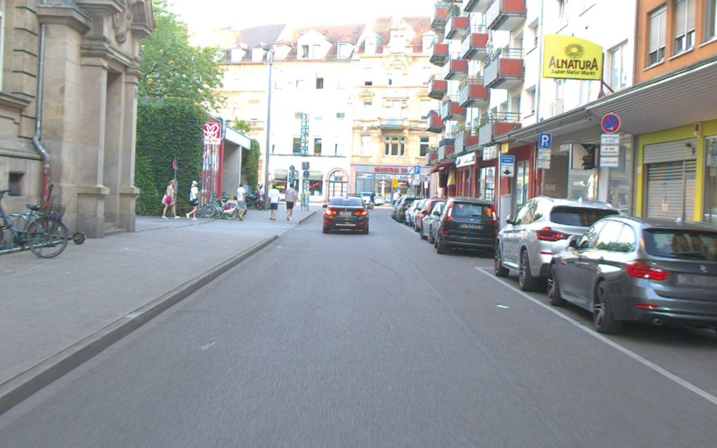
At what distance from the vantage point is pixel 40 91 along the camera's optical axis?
2091 cm

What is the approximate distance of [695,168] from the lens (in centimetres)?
2098

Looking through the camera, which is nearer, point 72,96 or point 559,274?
point 559,274

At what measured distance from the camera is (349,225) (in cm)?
3388

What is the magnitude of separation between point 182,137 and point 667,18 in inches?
1040

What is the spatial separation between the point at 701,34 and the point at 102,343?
54.7 ft

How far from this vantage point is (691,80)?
57.3 feet

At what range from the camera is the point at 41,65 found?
20.9 meters

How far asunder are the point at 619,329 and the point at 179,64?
4880cm

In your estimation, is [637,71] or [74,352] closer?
[74,352]

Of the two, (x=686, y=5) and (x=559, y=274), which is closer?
(x=559, y=274)

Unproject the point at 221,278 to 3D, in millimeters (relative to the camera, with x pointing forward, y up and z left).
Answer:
(16416, -945, 2509)

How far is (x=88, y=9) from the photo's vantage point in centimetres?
2190

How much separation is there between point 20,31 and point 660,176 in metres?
16.8

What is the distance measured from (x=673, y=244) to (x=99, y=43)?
1611cm

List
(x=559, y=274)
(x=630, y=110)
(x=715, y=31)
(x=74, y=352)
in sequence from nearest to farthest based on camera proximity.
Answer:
(x=74, y=352), (x=559, y=274), (x=715, y=31), (x=630, y=110)

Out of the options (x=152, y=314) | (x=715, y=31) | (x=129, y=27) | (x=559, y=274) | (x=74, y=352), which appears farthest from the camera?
(x=129, y=27)

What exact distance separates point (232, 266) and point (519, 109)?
2842 cm

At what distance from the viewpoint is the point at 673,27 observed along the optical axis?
883 inches

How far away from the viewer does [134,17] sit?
2539cm

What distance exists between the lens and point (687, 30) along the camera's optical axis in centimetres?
2160

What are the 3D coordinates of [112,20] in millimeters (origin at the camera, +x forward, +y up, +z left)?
(22868, 5024, 6365)

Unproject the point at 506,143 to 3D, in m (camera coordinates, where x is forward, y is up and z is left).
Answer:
(39.63, 3.42, -6.64)
